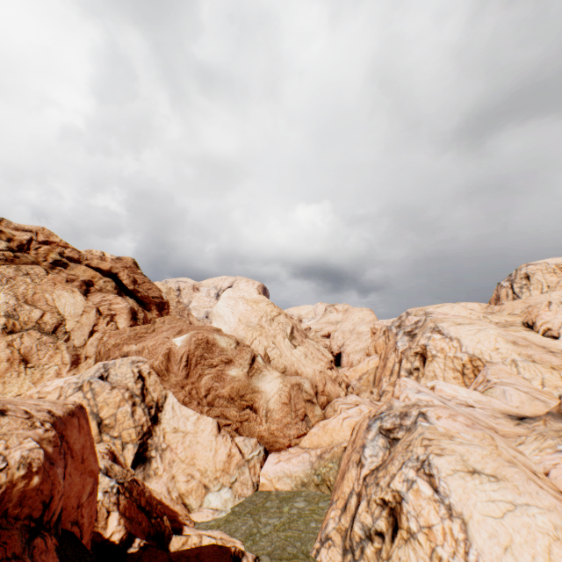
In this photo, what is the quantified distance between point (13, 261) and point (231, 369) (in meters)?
28.5

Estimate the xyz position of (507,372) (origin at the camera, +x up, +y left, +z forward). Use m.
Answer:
(-9.01, -22.20, 27.59)

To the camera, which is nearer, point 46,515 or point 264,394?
point 46,515

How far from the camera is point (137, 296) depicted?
4431 cm

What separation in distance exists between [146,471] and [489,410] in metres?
26.6

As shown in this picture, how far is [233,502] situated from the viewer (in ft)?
70.4

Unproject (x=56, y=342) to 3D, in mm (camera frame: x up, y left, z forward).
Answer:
(-6547, 23729, 29719)

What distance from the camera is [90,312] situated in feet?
113

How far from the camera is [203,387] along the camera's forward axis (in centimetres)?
2720

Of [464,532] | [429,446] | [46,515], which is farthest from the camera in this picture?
[429,446]

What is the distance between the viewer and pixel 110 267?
4238cm

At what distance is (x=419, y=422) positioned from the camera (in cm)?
1480

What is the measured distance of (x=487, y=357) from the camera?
98.0ft

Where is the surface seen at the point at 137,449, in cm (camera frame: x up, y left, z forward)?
(-1330, 1135, 2222)

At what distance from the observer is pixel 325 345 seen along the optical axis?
7731cm

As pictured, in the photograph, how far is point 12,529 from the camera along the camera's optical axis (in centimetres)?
469

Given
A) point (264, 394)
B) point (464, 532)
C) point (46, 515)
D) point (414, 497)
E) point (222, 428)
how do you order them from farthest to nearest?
point (264, 394) → point (222, 428) → point (414, 497) → point (464, 532) → point (46, 515)

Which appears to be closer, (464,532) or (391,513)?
(464,532)

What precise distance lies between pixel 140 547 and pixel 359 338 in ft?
203

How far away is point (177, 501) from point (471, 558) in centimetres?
1853

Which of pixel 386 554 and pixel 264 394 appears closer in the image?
pixel 386 554

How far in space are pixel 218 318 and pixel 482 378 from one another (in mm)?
32203

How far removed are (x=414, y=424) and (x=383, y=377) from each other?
26877 mm
